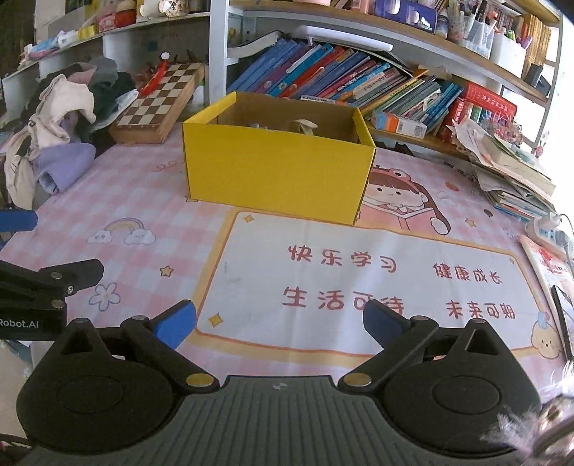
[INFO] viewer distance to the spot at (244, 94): 46.2cm.
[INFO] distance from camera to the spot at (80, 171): 37.8cm.
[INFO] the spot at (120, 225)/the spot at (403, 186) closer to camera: The spot at (120, 225).
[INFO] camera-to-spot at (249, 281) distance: 27.8cm.
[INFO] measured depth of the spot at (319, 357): 22.3cm.
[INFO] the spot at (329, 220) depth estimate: 36.7cm.
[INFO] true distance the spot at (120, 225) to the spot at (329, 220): 29.0cm.
